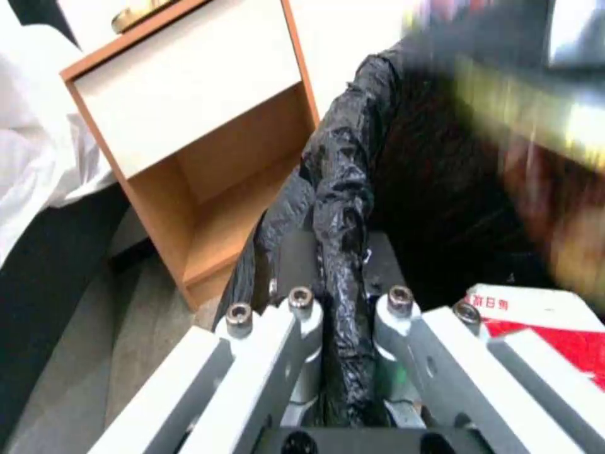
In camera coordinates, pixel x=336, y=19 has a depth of 34 inches.
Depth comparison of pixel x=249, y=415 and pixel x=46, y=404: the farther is pixel x=46, y=404.
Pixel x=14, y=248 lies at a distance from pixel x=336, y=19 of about 32 inches.
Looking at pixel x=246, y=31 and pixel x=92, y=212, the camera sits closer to pixel x=246, y=31.
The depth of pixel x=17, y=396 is 15 inches.
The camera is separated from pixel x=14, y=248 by 16 inches.
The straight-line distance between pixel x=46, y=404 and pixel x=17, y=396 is 3 inches.
